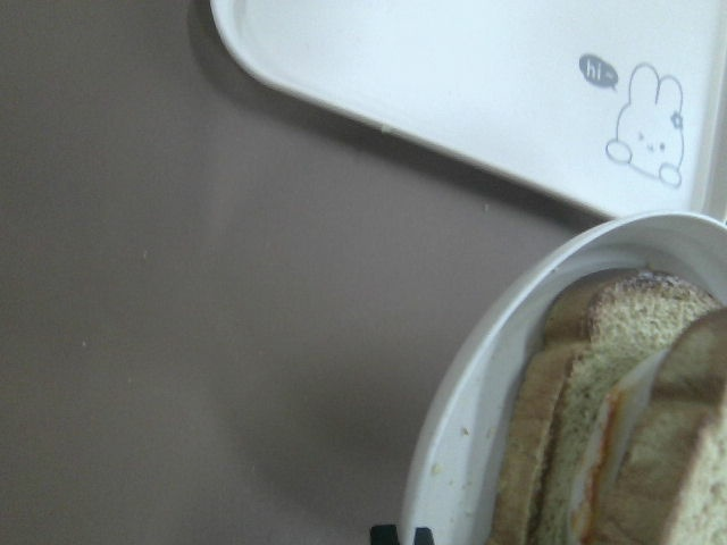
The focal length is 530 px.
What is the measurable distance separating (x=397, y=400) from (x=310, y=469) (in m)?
0.05

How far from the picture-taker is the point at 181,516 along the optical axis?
21.9 centimetres

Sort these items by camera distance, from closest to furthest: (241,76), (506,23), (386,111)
(241,76) → (386,111) → (506,23)

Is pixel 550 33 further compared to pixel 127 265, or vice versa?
pixel 550 33

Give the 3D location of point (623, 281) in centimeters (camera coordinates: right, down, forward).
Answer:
(8.6, 0.2, 17.5)

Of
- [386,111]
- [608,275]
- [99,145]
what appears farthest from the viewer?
[386,111]

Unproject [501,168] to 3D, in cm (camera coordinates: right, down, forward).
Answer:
(7.1, -5.5, 27.4)

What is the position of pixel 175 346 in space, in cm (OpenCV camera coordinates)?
(-7.8, 3.0, 21.9)

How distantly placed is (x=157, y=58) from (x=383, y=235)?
0.403 ft

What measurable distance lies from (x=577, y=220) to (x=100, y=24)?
0.821ft

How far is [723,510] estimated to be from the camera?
0.13 m

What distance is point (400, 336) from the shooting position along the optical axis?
0.25m

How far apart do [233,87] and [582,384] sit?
18.1 cm

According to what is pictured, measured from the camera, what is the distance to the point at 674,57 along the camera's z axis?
32.3 centimetres

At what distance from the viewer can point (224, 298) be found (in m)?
0.23

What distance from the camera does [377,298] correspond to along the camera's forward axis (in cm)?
25.1

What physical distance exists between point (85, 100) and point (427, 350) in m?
0.18

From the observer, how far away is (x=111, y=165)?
211mm

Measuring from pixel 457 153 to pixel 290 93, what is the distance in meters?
0.09

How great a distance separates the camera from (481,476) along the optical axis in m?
0.17

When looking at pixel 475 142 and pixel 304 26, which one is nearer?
pixel 304 26

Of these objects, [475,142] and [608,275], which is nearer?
[608,275]

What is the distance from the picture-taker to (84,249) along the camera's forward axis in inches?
8.18
